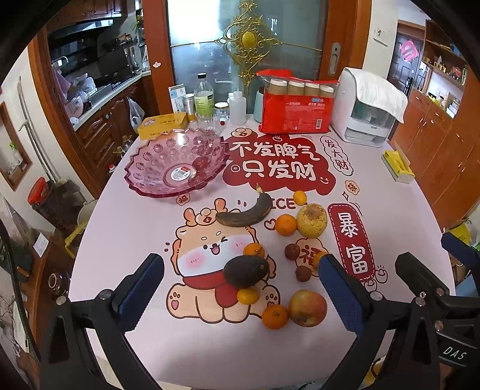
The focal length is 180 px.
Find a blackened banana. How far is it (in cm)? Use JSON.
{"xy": [244, 214], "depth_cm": 37.7}
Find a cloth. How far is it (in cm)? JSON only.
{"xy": [376, 90], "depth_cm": 41.1}
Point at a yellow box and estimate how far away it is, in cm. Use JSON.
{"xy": [162, 124], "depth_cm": 58.5}
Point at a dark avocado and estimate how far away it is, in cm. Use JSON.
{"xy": [246, 270], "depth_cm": 27.7}
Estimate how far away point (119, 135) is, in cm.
139.0
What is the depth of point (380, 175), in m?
0.51
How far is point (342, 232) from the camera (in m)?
0.38
